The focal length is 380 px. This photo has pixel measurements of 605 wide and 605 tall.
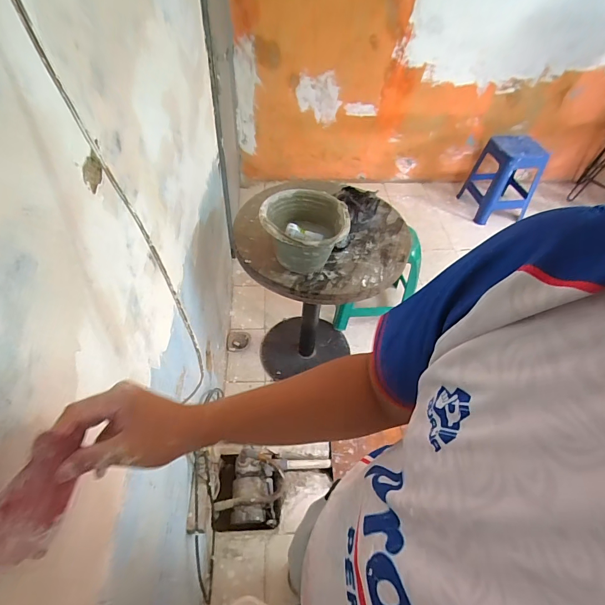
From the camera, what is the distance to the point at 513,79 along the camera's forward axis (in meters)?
2.29

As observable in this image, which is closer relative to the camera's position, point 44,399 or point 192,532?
point 44,399

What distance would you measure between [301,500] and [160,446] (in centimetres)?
120.5

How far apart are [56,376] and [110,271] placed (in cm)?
19.1

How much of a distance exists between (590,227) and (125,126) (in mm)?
647

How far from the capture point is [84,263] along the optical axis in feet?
1.59

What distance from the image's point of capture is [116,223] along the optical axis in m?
0.57

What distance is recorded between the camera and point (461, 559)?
217mm

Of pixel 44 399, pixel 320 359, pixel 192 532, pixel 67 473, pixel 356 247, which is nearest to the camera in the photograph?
pixel 67 473

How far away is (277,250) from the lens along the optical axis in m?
1.14

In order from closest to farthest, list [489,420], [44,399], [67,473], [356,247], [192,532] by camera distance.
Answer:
[489,420] < [67,473] < [44,399] < [192,532] < [356,247]

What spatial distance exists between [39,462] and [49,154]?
31.4 cm

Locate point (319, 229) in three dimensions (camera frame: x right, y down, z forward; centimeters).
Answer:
(5.4, -22.7, 116.8)

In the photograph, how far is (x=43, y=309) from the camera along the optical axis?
399 millimetres

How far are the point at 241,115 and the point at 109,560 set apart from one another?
2563mm

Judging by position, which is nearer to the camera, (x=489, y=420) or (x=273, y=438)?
(x=489, y=420)

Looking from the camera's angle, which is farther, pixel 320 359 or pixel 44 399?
pixel 320 359

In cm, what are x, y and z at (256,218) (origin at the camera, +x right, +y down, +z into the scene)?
(-16.3, -29.6, 132.2)

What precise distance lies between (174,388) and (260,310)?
1.10 metres

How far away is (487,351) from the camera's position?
229 millimetres

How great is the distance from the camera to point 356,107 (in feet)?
7.81

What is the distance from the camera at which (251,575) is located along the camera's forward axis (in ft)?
4.09

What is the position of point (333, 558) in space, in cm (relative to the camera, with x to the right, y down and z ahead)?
(3.0, 25.3, 37.1)
